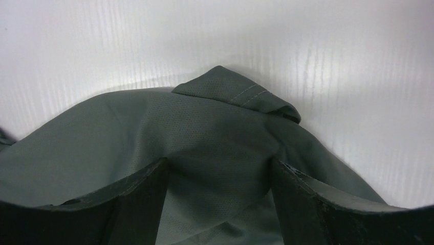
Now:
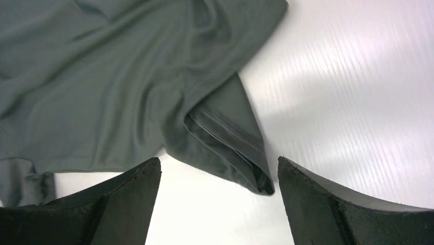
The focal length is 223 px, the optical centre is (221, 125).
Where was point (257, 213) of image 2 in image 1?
out of view
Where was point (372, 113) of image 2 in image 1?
out of view
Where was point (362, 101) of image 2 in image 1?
out of view
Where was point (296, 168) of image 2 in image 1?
on the gripper
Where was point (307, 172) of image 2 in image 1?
on the gripper
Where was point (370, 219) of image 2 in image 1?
on the gripper
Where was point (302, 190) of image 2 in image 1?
on the gripper
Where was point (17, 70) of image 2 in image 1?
out of view
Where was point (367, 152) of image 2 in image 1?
out of view
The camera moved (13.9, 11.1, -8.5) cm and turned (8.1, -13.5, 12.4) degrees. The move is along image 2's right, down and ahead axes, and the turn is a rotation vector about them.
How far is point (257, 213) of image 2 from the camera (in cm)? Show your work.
In image 1: out of view, so can't triangulate
Depth by eye ≈ 22.8 cm
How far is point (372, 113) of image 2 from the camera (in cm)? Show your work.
In image 1: out of view, so can't triangulate
Depth by eye ≈ 18.0 cm
